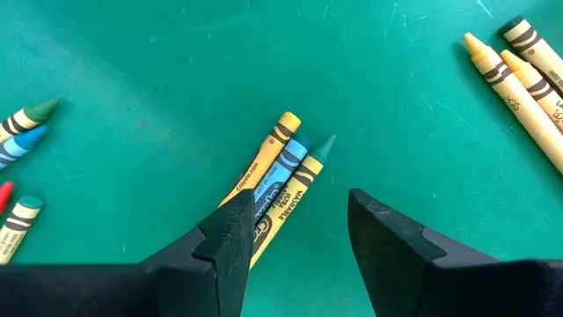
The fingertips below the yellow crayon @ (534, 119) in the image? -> yes
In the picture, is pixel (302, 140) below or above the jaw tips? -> above
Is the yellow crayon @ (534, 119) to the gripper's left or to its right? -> right
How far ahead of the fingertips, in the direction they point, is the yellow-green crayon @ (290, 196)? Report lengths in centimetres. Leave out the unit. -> 1.1
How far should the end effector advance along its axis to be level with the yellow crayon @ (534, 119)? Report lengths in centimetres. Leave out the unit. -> 2.0
